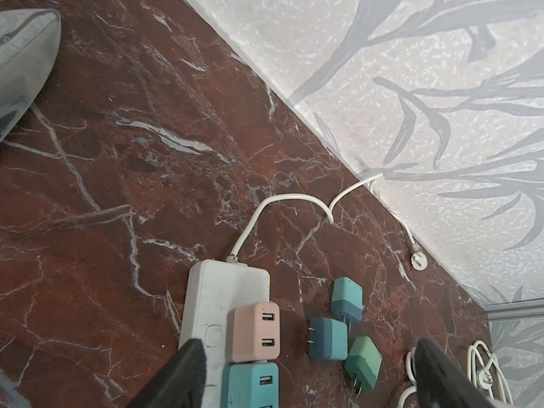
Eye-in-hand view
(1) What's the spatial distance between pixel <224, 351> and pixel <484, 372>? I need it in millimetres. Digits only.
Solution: 639
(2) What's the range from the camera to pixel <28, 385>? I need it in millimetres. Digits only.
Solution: 221
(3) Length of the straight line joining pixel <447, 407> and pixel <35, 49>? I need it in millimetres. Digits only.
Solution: 349
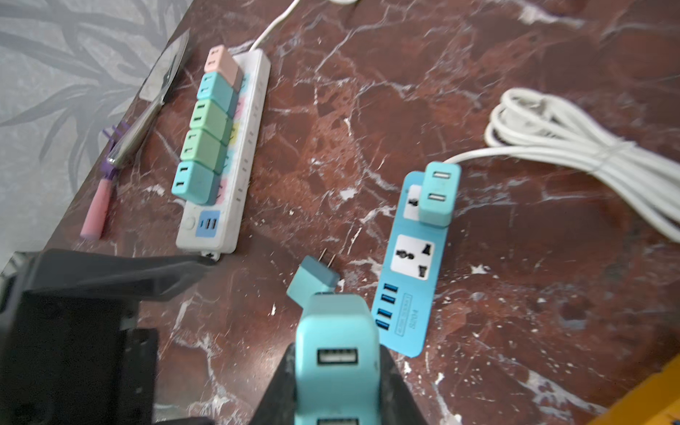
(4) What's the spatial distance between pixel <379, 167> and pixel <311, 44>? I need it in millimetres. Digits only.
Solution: 246
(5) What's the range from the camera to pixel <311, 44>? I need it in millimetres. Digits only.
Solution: 403
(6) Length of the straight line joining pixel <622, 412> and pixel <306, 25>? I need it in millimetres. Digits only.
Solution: 558
